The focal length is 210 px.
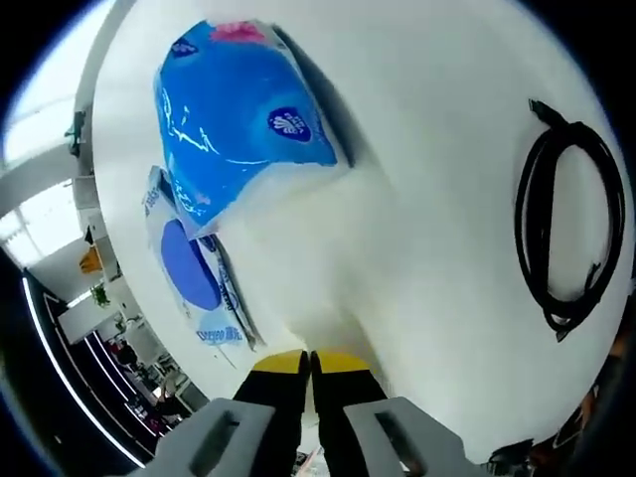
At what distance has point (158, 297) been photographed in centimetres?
38.0

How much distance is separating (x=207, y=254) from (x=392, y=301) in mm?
169

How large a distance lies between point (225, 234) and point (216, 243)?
0.016 metres

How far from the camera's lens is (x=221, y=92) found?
0.064 metres

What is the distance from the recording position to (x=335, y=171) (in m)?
0.105

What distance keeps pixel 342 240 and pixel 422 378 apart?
0.474 feet

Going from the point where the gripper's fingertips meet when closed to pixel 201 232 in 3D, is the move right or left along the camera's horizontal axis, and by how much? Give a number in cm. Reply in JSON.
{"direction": "left", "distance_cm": 6.4}

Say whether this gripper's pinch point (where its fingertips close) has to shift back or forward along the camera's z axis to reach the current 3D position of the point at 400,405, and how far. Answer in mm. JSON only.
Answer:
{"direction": "back", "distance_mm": 73}

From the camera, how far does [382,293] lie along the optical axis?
0.438 ft

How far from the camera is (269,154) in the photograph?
0.068 m

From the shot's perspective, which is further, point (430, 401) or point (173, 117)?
point (430, 401)

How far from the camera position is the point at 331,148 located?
8.3cm

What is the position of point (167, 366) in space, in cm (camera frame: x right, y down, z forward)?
(-222.0, 171.7, 223.8)

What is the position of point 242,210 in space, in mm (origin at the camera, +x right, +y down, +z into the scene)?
(-41, -24, 115)

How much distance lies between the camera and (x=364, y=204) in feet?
0.383

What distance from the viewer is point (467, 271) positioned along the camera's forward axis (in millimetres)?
102

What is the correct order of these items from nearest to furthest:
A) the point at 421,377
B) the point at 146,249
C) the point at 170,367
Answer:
the point at 421,377
the point at 146,249
the point at 170,367

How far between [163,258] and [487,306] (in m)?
0.331

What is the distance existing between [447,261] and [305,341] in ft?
0.466

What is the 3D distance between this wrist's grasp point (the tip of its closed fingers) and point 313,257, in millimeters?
51

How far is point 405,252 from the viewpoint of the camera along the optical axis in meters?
0.117

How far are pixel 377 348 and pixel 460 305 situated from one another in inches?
2.98

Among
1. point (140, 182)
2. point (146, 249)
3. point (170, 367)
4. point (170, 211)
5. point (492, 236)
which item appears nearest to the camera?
point (492, 236)

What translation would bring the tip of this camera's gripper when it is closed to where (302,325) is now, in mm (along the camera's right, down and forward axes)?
(-8, 15, 55)

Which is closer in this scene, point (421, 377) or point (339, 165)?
point (339, 165)

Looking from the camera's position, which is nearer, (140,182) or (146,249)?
(140,182)

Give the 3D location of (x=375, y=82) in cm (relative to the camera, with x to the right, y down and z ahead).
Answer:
(3.3, -9.4, 8.5)
